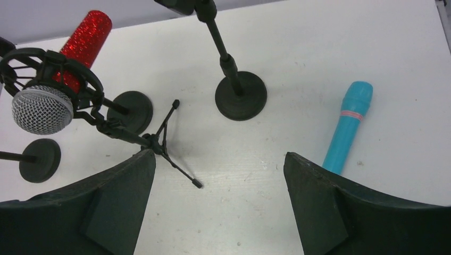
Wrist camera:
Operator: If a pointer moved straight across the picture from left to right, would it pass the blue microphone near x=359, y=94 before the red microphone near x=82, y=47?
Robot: No
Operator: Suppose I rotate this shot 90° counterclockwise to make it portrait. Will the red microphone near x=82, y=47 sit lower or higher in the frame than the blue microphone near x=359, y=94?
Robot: Lower
